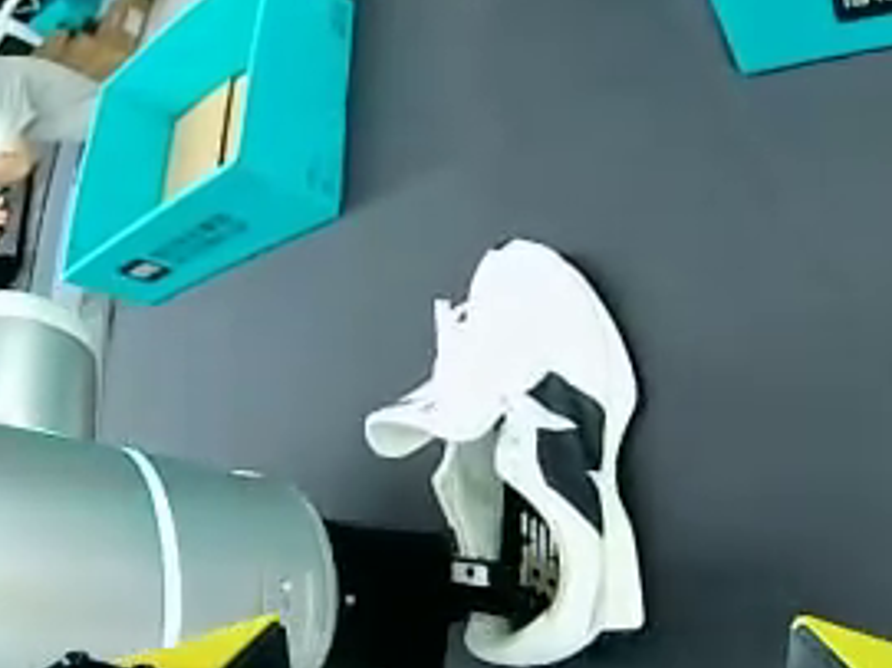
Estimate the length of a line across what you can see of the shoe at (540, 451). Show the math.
Real size ≈ 14.3 cm
Endpoints: (438, 502), (633, 406)
Size in pixels = √((633 - 438)² + (502 - 406)²) = 217 px
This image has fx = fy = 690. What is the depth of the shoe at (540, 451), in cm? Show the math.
Depth = focal length × real size / size in pixels = 690 × 14.3 / 217 = 45.5 cm
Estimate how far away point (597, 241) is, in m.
0.516
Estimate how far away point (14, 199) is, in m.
1.251
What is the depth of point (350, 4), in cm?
71.2
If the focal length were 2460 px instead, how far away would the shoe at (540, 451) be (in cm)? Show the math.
Depth = focal length × real size / size in pixels = 2460 × 14.3 / 217 = 162.1 cm
